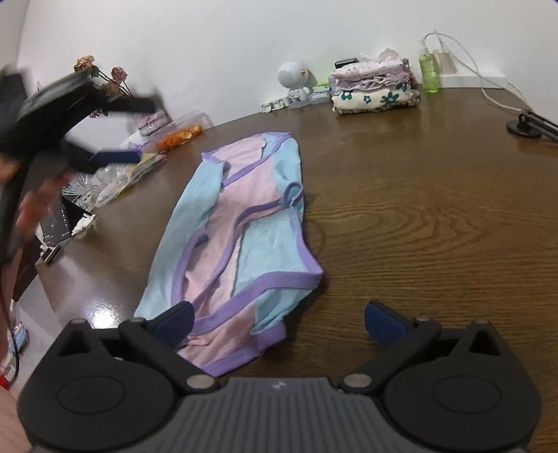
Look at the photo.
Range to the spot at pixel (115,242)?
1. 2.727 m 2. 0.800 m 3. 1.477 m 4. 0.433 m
4. 0.433 m

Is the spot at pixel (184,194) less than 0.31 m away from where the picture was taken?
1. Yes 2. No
2. No

